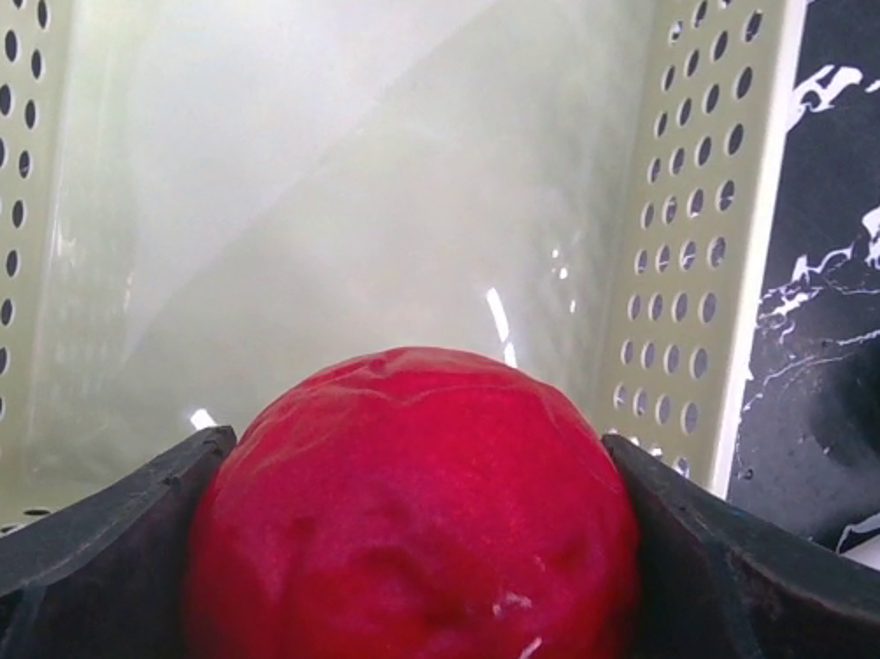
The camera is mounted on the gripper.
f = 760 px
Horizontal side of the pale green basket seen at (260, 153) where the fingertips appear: right
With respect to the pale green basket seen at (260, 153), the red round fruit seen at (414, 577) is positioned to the right in the frame.
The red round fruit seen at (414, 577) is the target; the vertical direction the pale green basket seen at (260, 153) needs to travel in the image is down.
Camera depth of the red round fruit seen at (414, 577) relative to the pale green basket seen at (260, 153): closer.
